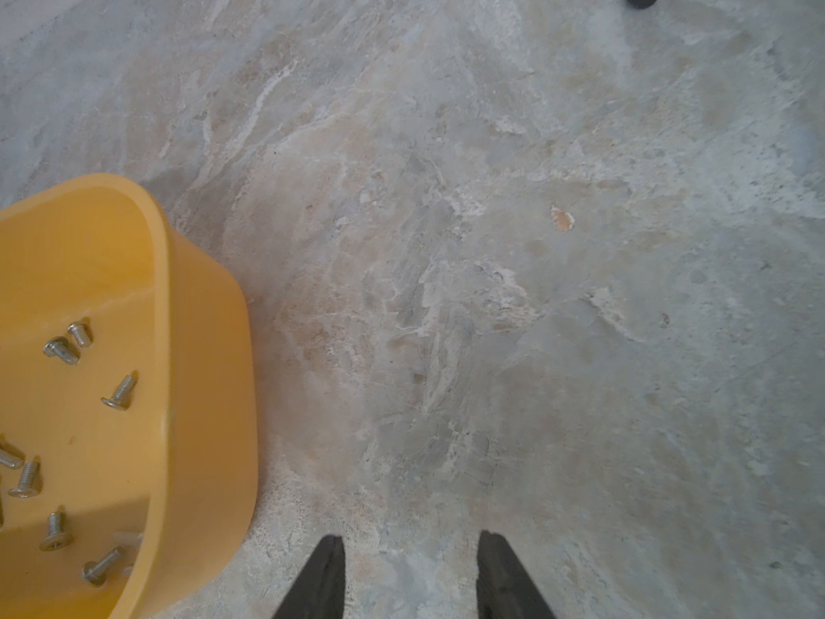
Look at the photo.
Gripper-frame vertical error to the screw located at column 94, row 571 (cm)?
9.0 centimeters down
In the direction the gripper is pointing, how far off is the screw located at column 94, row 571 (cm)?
Around 5.4 centimeters
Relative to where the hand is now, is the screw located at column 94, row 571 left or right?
Left
